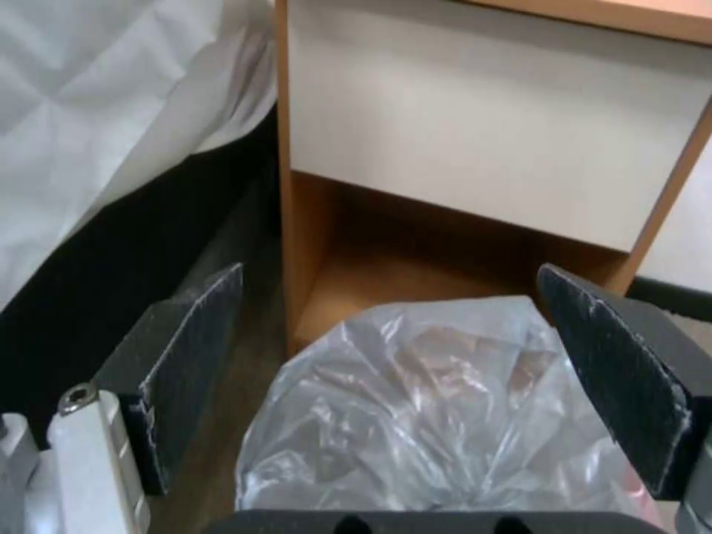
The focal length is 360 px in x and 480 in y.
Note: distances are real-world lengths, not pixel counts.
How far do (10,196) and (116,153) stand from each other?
0.06 meters

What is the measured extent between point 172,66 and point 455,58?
22.6cm

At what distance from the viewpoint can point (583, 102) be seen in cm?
30.9

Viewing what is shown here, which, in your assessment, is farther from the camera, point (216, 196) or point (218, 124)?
point (216, 196)

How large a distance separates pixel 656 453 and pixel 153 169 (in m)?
0.32

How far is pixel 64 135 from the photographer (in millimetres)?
176

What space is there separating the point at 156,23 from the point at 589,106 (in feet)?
1.08

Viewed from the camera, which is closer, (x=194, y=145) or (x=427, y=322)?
(x=427, y=322)

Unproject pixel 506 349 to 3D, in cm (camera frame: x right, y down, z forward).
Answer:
(9.3, 3.8, 22.7)

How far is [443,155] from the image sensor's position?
36.1 centimetres

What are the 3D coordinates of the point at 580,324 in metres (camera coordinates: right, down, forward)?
(0.062, 0.012, 0.101)

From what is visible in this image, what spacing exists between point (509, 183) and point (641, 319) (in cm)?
29.1

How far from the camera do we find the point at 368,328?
0.798ft

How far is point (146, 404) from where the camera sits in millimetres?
73

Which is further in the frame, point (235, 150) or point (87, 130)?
point (235, 150)

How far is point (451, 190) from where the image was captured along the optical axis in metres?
0.38

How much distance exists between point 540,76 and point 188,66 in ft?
0.91

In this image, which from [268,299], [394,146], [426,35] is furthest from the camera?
[268,299]

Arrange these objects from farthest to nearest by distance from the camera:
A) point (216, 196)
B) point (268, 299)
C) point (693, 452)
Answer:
point (268, 299) → point (216, 196) → point (693, 452)

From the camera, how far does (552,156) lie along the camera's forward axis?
337 millimetres

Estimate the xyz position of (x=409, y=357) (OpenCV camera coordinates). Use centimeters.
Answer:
(3.2, 4.2, 22.9)

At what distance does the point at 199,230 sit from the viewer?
1.379 ft

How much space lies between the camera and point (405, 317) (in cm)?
24.2
